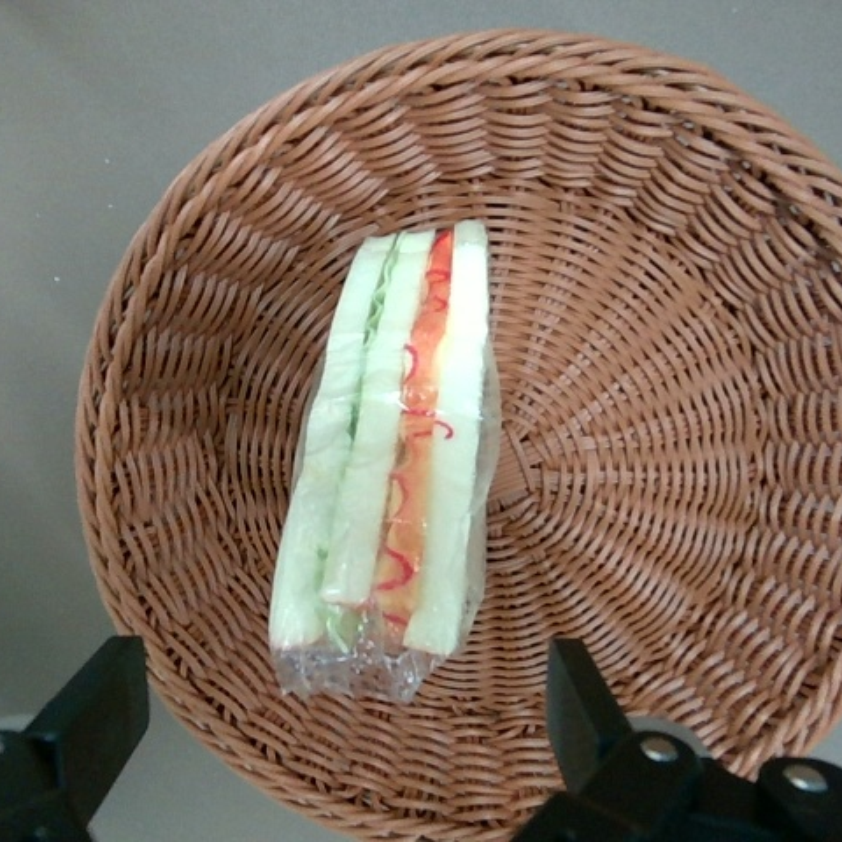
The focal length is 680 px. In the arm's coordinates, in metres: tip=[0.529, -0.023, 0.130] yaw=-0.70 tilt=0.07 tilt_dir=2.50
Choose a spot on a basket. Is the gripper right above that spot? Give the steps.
Basket: at (679, 441)
Spot straight below the gripper: (352, 647)
Gap right in the image ≈ 0.111 m
Gap up in the image ≈ 0.030 m
Image right, in the arm's axes = (cos(yaw), sin(yaw)) = (cos(-0.70), sin(-0.70)) = (0.765, -0.644)
Image up, in the arm's axes = (-sin(yaw), cos(yaw)) = (0.644, 0.765)
Move = gap right × image right + gap up × image up = 0.111 × (0.765, -0.644) + 0.030 × (0.644, 0.765) = (0.104, -0.049) m
New position = tip + move = (0.529, -0.023) + (0.104, -0.049) = (0.633, -0.072) m
Distance to move = √(0.104² + (-0.049)²) = 0.115 m
Lined up (within 0.02 m)? 0.115 ≥ 0.02, so no
